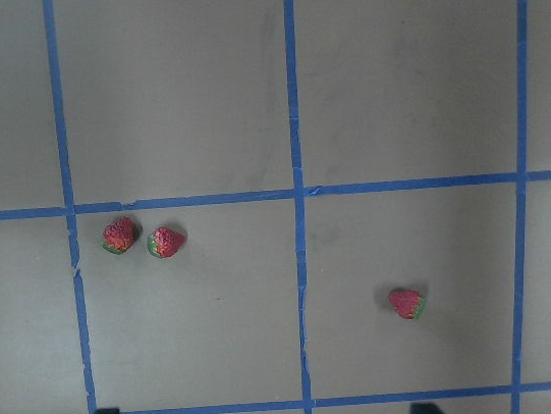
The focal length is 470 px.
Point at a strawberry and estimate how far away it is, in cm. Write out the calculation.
Position in the image: (409, 303)
Endpoints: (407, 290), (407, 318)
Apparent span = 318 - 290 = 28 px
Actual span ~ 3.0 cm
Depth = focal length * actual span / apparent span = 470 * 3.0 / 28 = 50.4 cm
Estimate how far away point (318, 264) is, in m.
0.513
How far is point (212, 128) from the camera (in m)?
0.492
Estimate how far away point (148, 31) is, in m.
0.478
